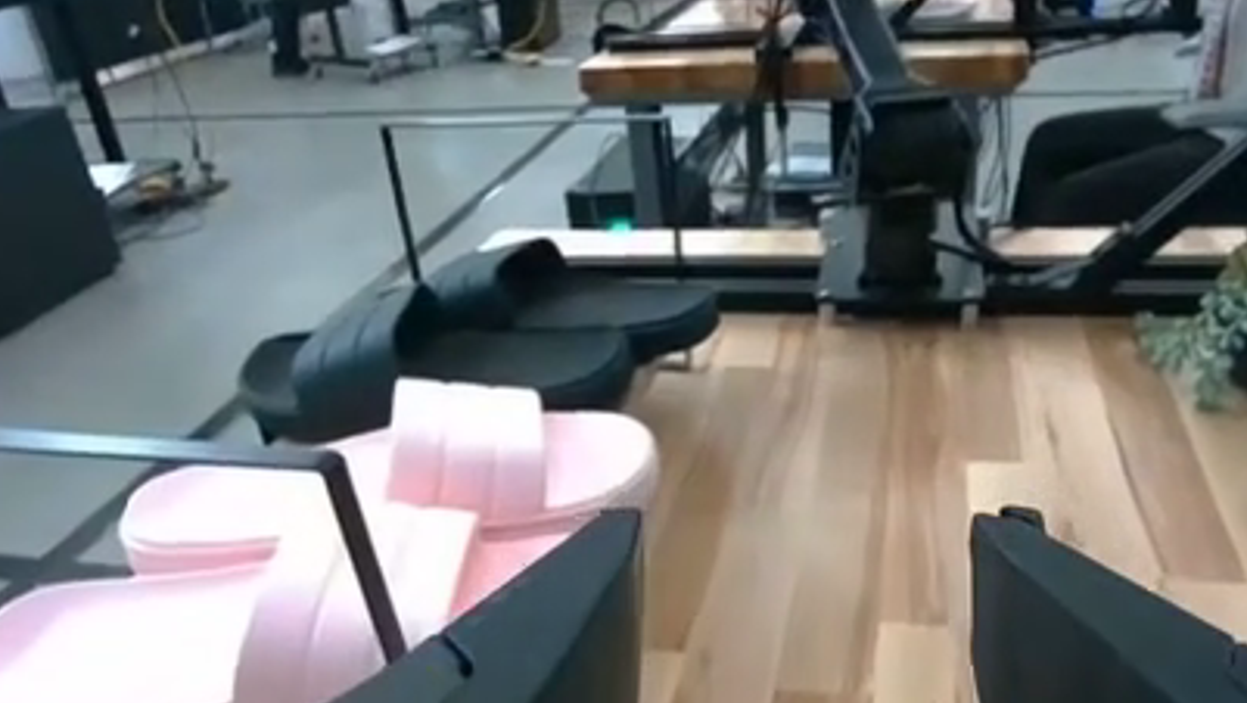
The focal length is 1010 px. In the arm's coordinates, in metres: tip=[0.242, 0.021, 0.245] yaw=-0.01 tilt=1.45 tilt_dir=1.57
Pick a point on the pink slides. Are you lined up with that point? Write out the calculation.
Pink slides: pixel (324, 583)
Going straight down, the gripper lands: below the image
Gap right in the image ≈ -0.175 m
Gap up in the image ≈ 0.212 m
Image right, in the arm's axes = (cos(yaw), sin(yaw)) = (cos(-0.01), sin(-0.01)) = (1.000, -0.010)
Image up, in the arm's axes = (-sin(yaw), cos(yaw)) = (0.010, 1.000)
Move = gap right × image right + gap up × image up = -0.175 × (1.000, -0.010) + 0.212 × (0.010, 1.000) = (-0.173, 0.214) m
Goal = tip + move = (0.242, 0.021) + (-0.173, 0.214) = (0.069, 0.235) m
Length of the move = √((-0.173)² + 0.214²) = 0.275 m
Lined up (within 0.02 m)? 0.275 ≥ 0.02, so no
